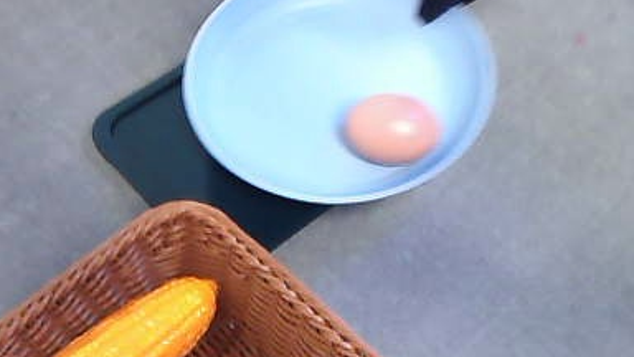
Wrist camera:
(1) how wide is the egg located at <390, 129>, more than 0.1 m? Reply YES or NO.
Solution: NO
